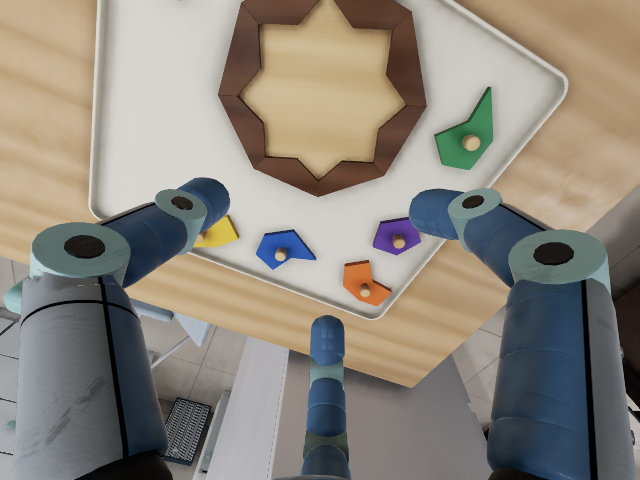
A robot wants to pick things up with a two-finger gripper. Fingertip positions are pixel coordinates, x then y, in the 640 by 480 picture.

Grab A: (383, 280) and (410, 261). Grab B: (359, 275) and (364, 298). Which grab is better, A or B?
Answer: B

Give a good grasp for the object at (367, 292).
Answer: [[358, 275], [366, 298]]

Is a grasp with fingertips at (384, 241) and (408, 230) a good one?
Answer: Yes

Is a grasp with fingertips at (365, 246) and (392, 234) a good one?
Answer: No

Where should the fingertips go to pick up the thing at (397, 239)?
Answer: [[384, 243], [410, 234]]

